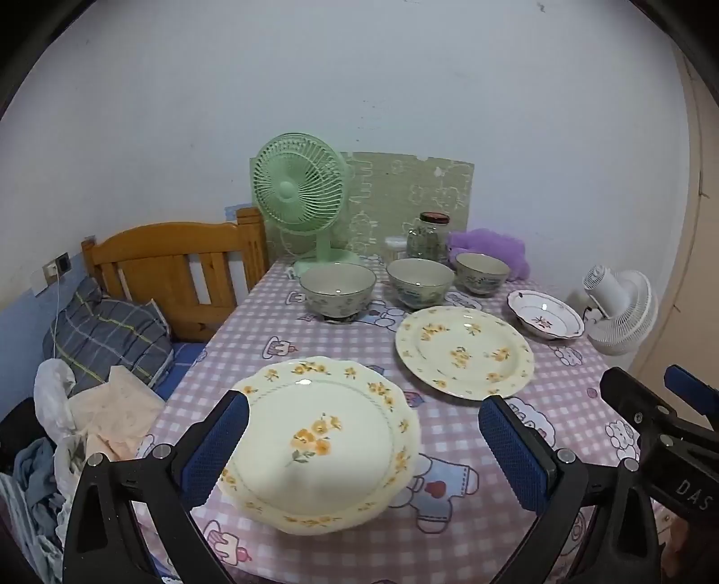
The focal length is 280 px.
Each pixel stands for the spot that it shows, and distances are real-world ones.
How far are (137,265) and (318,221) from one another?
0.801 meters

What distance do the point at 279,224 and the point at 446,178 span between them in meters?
0.434

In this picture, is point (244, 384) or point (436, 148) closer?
point (244, 384)

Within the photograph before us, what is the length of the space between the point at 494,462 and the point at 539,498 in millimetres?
234

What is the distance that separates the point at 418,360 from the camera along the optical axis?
1.116 ft

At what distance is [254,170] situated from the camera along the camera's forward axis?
475mm

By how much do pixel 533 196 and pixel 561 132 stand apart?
23.6cm

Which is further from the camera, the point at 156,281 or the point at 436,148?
the point at 156,281

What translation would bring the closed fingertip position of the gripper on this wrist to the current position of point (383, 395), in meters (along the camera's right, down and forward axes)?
(0.024, 0.057, 0.168)

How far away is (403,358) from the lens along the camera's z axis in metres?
0.344

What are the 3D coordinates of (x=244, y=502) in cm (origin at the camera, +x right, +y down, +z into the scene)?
(-10.1, 16.1, 18.0)

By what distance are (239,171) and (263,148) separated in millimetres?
246

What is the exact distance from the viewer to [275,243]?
0.752 meters

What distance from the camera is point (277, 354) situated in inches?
15.46

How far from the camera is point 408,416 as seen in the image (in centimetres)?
26.5

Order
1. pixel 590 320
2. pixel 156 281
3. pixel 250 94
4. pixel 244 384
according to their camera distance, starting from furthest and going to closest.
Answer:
1. pixel 156 281
2. pixel 590 320
3. pixel 250 94
4. pixel 244 384

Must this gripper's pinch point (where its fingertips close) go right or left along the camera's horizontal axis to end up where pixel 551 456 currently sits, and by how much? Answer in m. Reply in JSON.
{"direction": "right", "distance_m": 0.059}

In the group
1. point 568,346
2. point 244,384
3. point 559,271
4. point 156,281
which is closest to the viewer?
point 244,384

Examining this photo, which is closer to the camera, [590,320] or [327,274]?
[327,274]

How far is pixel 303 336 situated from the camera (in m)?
0.434

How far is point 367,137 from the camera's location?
0.588m

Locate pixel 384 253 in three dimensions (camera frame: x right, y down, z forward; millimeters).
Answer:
(54, -146, 656)

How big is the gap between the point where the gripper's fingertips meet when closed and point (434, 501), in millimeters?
178

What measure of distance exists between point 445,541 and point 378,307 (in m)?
0.405

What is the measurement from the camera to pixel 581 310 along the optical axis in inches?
31.10

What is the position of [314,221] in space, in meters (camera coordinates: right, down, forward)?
(-0.095, -0.181, 0.516)

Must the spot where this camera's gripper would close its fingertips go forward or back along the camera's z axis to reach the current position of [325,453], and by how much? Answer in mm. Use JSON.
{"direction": "forward", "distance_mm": 124}
